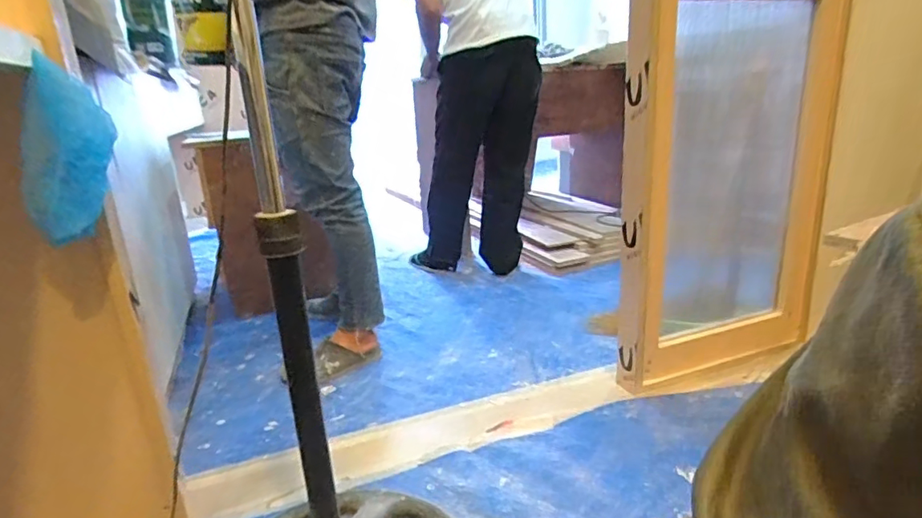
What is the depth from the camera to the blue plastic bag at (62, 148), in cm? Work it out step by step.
Edges: (68, 73), (56, 246)
True size across the line of sight ≈ 21.2 cm
Size in the image = √((68 - 56)² + (246 - 73)²) = 173 px
Focal length ≈ 540 px
Distance from the camera = focal length · true size / size in the image = 540 · 21.2 / 173 = 66.2 cm
